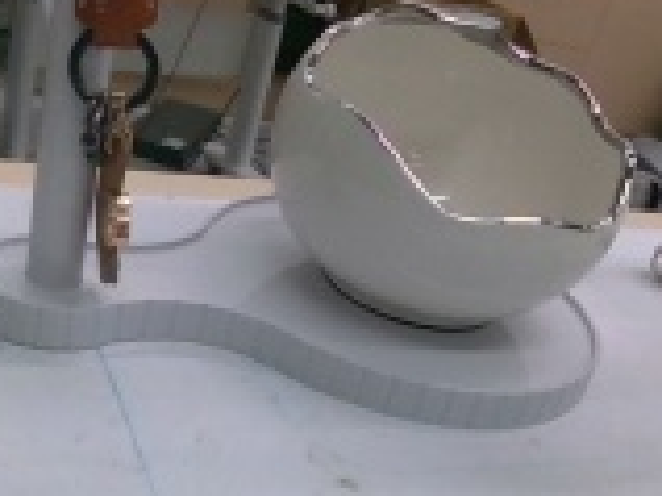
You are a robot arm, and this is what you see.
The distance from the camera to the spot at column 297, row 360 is 0.317 metres.
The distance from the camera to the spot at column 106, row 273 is 0.296 metres.
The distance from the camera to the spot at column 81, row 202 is 0.295 metres.
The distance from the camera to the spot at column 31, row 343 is 0.292 metres.
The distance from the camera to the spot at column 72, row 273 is 0.306 metres.
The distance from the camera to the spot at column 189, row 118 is 2.555 metres.
